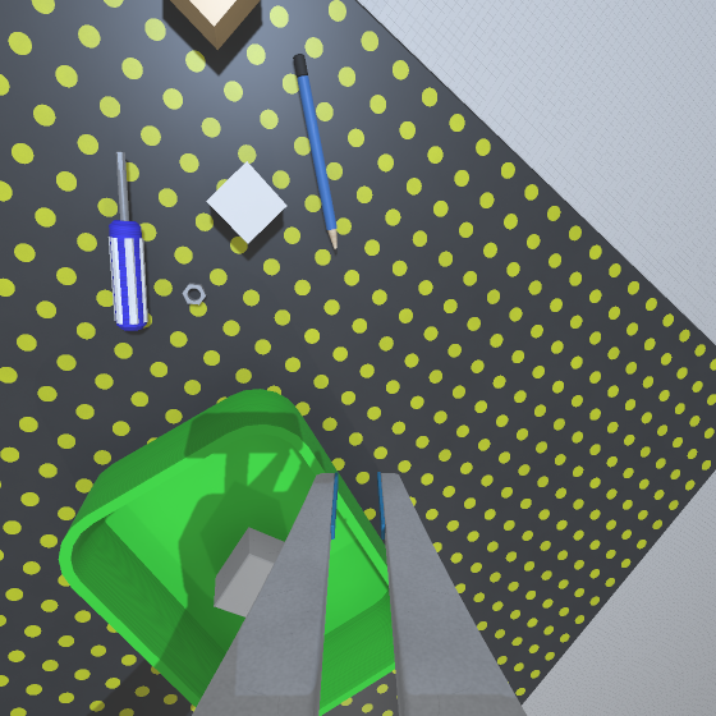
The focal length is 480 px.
> Estimate, in the real 3D scene, the distance from the pen at (316, 146) to the nut at (191, 299). Use inches. Reply in plain English.
The pen at (316, 146) and the nut at (191, 299) sit about 5.1 inches from each other.
> How much distance separates the camera from the block at (246, 572)? Use inches. Reply in plain English.
Looking through the camera, the block at (246, 572) is about 13.9 inches away.
> Can you tell if the nut at (191, 299) is closer to the camera than the surface at (425, 10)?
yep
> hey which is further back, the cube at (247, 202) or the bin at (200, 528)
Reply in plain English.
Seen from the camera, of the cube at (247, 202) and the bin at (200, 528) the further one is the bin.
